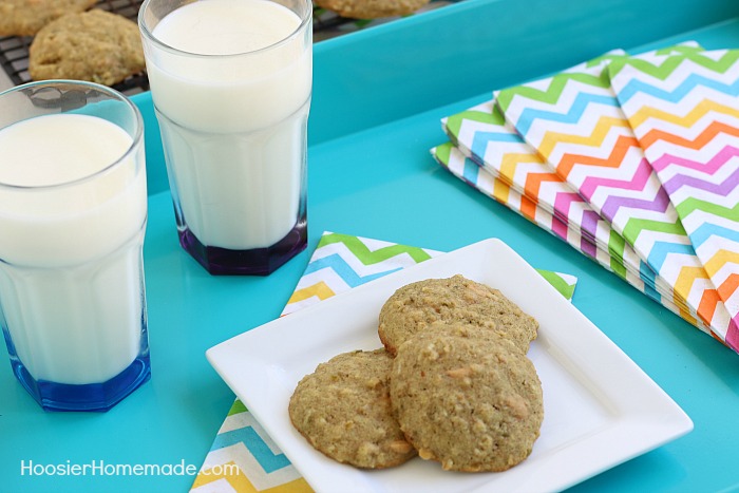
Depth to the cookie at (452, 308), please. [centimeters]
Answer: 61.4 centimeters
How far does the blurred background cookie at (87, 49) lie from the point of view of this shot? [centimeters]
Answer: 78.8 centimeters
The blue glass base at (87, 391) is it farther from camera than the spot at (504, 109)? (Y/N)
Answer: N
